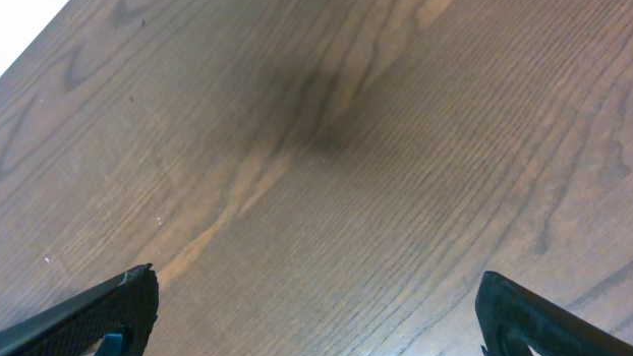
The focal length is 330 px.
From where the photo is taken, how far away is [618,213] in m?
0.224

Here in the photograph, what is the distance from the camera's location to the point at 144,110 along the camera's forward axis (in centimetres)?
33.3

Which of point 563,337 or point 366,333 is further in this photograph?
point 366,333

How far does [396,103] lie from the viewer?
272 mm

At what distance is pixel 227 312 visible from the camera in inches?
10.92

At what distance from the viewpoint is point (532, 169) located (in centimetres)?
24.0

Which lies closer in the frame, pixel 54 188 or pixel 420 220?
pixel 420 220

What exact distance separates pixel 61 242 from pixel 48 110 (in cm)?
15.2

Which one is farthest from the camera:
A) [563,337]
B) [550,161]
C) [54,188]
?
[54,188]

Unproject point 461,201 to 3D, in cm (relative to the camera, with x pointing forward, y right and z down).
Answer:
(24.8, 10.9, 1.8)

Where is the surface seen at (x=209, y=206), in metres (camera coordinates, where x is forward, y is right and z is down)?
(0.298, -0.097, 0.026)

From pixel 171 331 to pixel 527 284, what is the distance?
0.286m

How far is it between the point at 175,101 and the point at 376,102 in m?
0.197

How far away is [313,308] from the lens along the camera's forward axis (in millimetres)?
261

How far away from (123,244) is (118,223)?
0.072 feet

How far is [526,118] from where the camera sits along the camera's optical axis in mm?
247

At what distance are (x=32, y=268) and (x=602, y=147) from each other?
0.517m

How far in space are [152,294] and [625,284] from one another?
28.0 cm

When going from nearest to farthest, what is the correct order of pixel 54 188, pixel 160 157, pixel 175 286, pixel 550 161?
pixel 550 161, pixel 175 286, pixel 160 157, pixel 54 188

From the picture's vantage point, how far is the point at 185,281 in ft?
0.955

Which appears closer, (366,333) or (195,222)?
(366,333)

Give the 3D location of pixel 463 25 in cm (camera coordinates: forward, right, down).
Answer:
(27.0, 12.1, -12.5)

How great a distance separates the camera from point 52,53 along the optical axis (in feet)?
1.239
